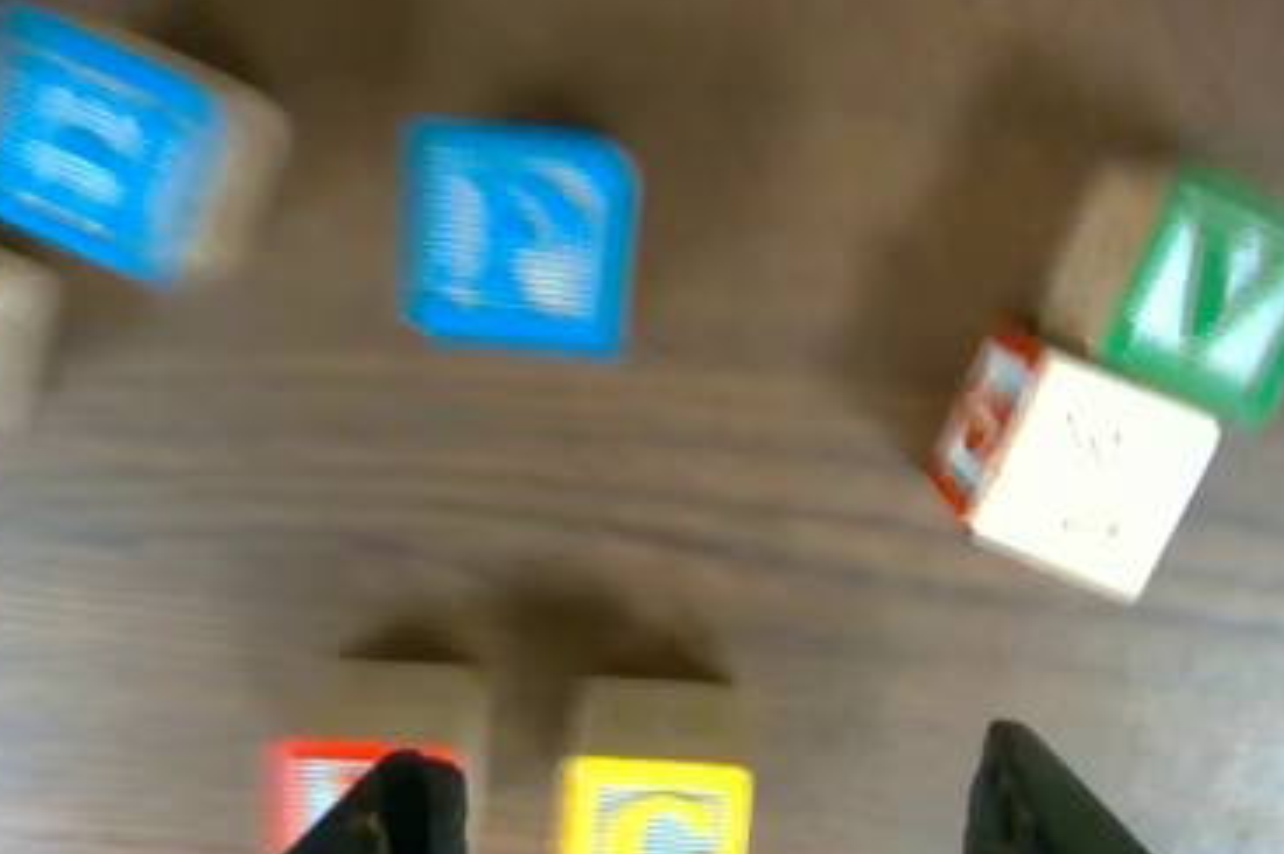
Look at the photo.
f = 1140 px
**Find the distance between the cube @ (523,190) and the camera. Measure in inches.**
Measured from the camera, the cube @ (523,190) is 6.6 in away.

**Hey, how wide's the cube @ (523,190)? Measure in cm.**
In reality, the cube @ (523,190) is 3.3 cm wide.

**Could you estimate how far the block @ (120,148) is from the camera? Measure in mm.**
The block @ (120,148) lies at roughly 165 mm from the camera.

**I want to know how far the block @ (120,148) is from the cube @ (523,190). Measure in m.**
The direct distance between the block @ (120,148) and the cube @ (523,190) works out to 0.059 m.

